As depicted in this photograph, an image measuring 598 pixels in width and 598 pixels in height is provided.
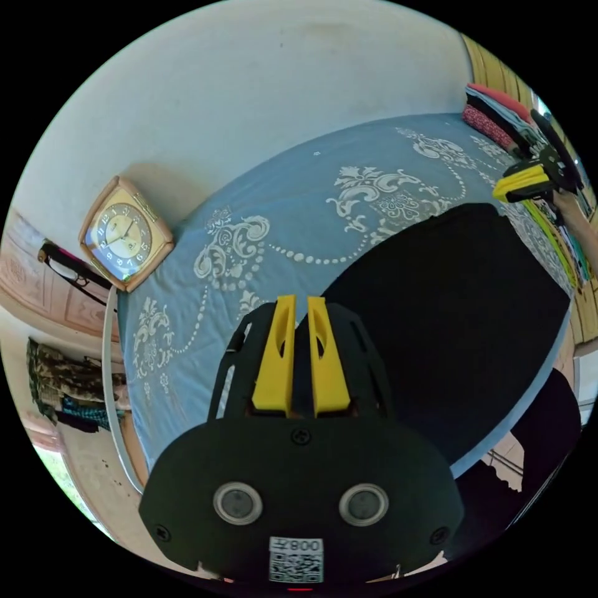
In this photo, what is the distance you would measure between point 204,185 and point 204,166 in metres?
0.093

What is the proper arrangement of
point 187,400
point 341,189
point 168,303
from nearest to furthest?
1. point 187,400
2. point 341,189
3. point 168,303

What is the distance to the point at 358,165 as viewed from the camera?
46.7cm

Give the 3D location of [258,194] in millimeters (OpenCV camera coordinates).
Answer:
(-155, -391, 549)

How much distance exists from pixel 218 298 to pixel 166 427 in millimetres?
474

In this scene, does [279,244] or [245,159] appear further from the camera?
[245,159]

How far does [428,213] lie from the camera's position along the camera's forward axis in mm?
351

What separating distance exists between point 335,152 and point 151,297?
3.145ft

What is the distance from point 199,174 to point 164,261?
16.33 inches

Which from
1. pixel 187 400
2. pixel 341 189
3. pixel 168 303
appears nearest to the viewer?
pixel 187 400

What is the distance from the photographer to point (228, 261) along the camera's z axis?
1.598 feet

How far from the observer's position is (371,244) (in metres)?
0.373

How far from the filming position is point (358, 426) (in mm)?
49

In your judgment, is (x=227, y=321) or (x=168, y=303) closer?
(x=227, y=321)

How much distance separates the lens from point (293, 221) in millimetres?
460

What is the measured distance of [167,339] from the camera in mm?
477

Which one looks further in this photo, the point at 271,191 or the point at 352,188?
the point at 271,191

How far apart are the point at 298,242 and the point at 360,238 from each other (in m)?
0.155

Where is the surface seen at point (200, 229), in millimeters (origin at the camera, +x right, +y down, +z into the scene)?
(-400, -293, 594)

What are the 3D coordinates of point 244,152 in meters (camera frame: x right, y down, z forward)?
(-0.246, -0.656, 0.566)

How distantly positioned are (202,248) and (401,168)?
744 mm

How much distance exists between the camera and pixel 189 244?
591 mm

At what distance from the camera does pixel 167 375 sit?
0.432m
